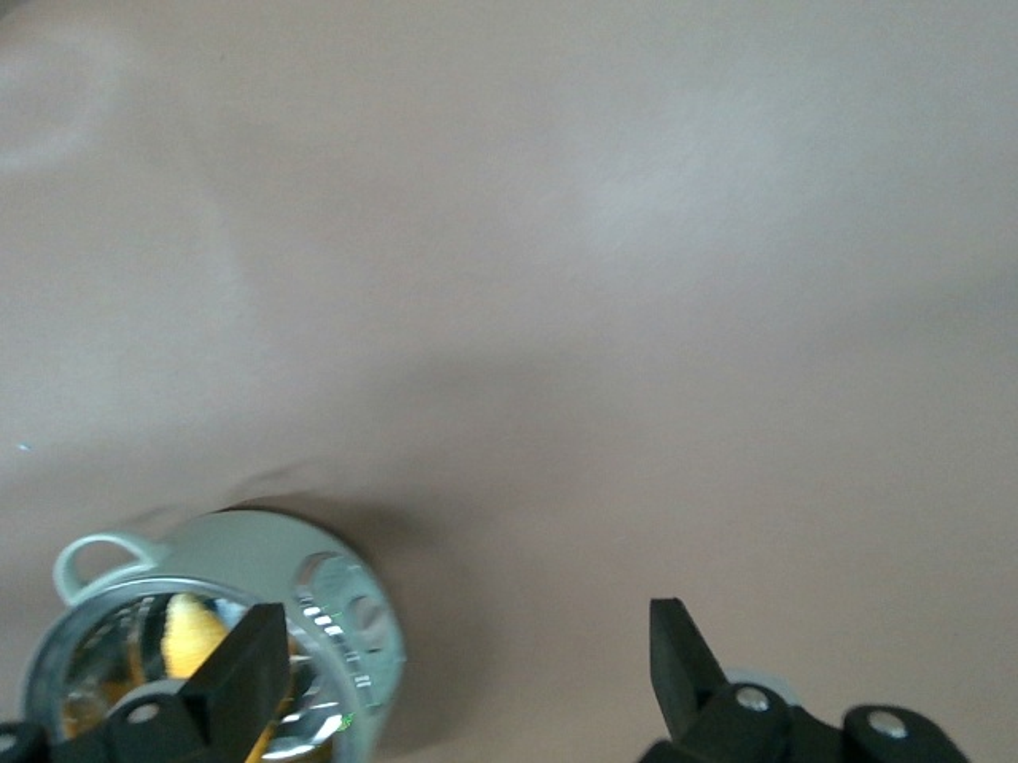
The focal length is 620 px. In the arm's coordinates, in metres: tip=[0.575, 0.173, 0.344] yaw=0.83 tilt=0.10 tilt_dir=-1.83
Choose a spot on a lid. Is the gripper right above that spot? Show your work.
Lid: pixel (139, 635)
Going straight down, the gripper lands at: (531, 389)
Error right in the image ≈ -0.308 m
Error up in the image ≈ -0.184 m
Image right, in the arm's axes = (cos(yaw), sin(yaw)) = (cos(0.83), sin(0.83)) = (0.675, 0.738)
Image up, in the arm's axes = (-sin(yaw), cos(yaw)) = (-0.738, 0.675)
Move = error right · image right + error up · image up = -0.308 · (0.675, 0.738) + (-0.184) · (-0.738, 0.675) = (-0.072, -0.352) m
New position = tip + move = (0.575, 0.173) + (-0.072, -0.352) = (0.503, -0.179) m
Length of the move = √((-0.072)² + (-0.352)²) = 0.359 m
Lined up (within 0.02 m)? 0.359 ≥ 0.02, so no
